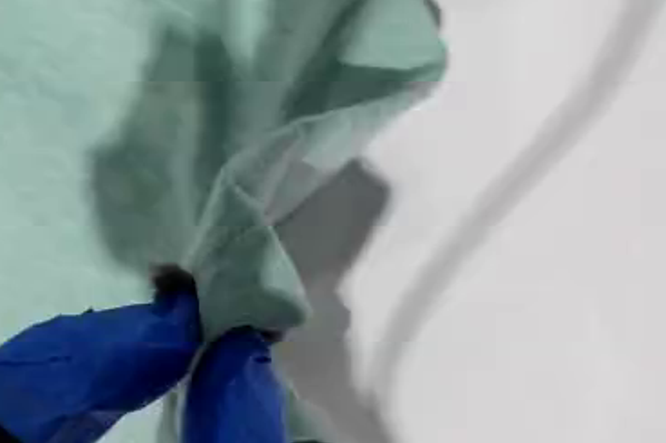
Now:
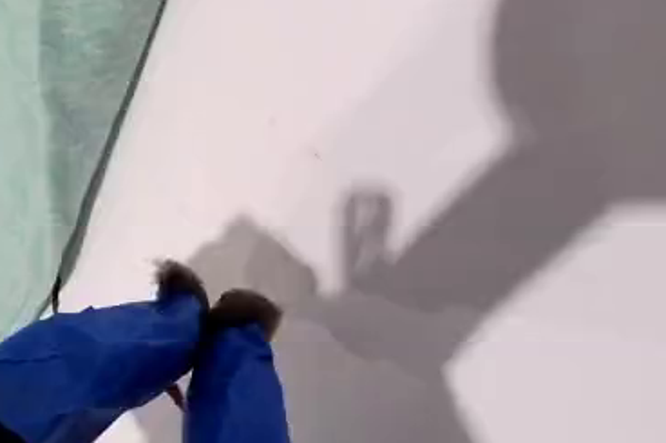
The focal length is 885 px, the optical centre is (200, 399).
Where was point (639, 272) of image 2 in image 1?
out of view
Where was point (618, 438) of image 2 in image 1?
out of view
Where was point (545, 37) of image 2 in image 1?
out of view
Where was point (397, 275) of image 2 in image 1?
out of view
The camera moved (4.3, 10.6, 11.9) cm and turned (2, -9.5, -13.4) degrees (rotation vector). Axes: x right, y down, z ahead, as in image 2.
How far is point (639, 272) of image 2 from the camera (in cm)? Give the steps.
In image 1: out of view, so can't triangulate
Depth by eye ≈ 14.6 cm
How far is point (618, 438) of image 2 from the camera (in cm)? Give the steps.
In image 1: out of view, so can't triangulate
Depth by eye ≈ 15.3 cm
